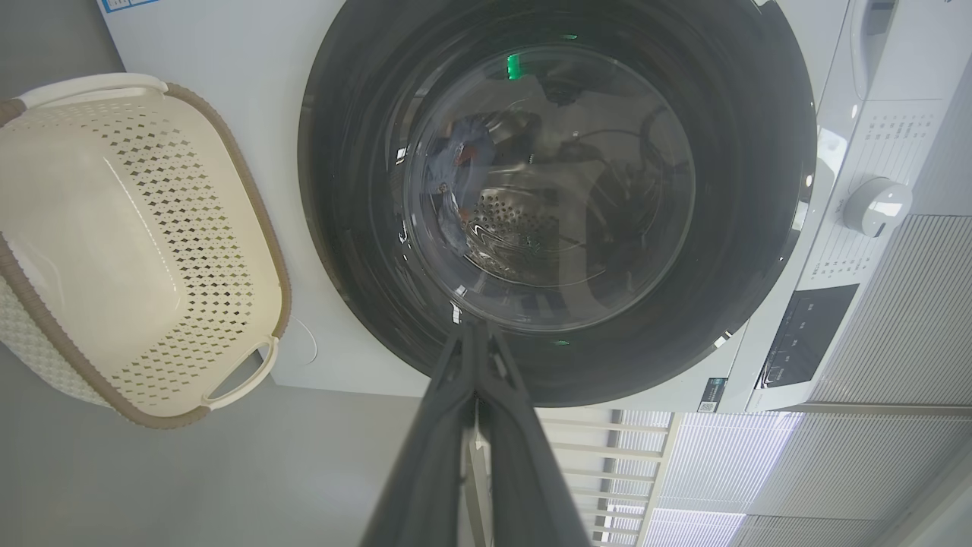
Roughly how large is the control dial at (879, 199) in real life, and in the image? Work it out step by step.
Physical span ≈ 5.0 cm
Opposite edges: (864, 235), (889, 179)
Apparent span = sqrt((889 - 864)^2 + (235 - 179)^2) = 61 px
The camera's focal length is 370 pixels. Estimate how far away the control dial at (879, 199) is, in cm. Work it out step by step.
Depth = focal length * physical span / apparent span = 370 * 5.0 / 61 = 30.3 cm
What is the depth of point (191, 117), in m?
0.369
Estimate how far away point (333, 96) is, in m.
0.335
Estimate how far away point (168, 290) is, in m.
0.459
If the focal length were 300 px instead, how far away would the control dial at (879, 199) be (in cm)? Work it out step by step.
Depth = focal length * physical span / apparent span = 300 * 5.0 / 61 = 24.6 cm
